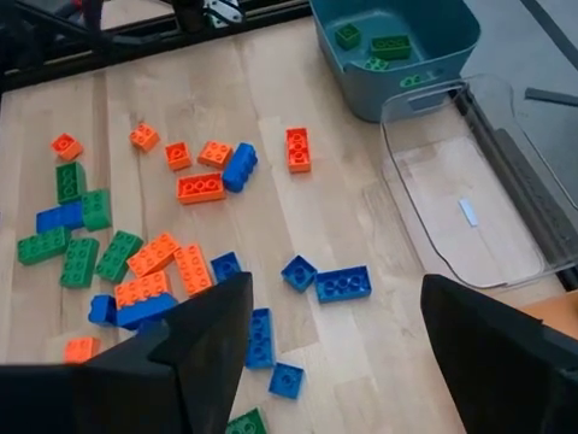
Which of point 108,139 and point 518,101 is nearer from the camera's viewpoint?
point 108,139

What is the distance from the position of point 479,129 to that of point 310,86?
0.27 metres

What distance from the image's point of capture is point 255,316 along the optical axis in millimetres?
460

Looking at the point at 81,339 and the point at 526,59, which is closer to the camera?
the point at 81,339

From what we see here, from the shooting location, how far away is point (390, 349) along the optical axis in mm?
444

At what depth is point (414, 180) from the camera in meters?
0.54

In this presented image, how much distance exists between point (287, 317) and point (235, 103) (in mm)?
357

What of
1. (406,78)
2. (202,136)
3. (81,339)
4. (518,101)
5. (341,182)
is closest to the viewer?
(81,339)

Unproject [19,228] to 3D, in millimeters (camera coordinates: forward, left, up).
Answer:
(570, 382, -16)

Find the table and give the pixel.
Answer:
(316,206)

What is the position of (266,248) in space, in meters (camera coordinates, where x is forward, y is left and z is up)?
(0.516, 0.028, -0.042)

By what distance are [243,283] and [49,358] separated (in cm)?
49.8

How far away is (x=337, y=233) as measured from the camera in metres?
0.52

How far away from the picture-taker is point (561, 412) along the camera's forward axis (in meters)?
0.06

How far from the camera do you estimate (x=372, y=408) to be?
418mm

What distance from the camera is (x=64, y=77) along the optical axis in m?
0.70

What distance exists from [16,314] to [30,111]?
0.35 m

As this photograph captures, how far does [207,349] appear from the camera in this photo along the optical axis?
0.230ft

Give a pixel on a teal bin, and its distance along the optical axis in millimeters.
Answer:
(393,48), 634 millimeters

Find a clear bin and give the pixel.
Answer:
(496,206)
